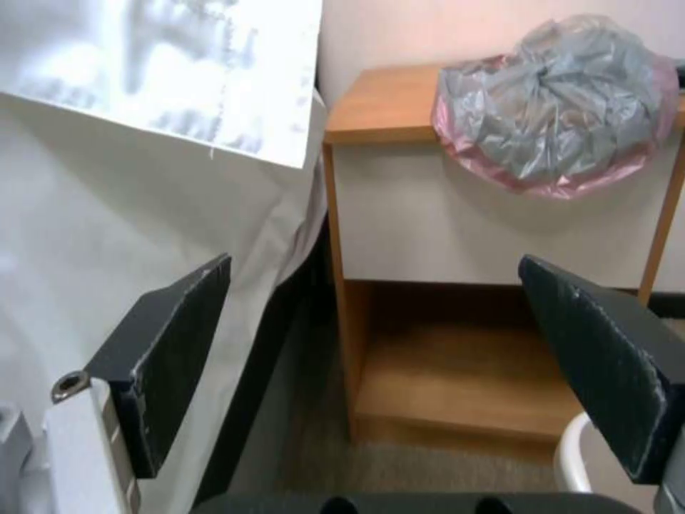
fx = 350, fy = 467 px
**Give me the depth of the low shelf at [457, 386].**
Looks like 606 mm.

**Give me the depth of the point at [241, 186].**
Looks like 249 mm.

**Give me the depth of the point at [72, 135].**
Looks like 153 mm.

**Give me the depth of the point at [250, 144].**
Looks like 166 mm.

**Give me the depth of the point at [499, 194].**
Looks like 390 mm.

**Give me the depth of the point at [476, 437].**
Looks like 584 mm.

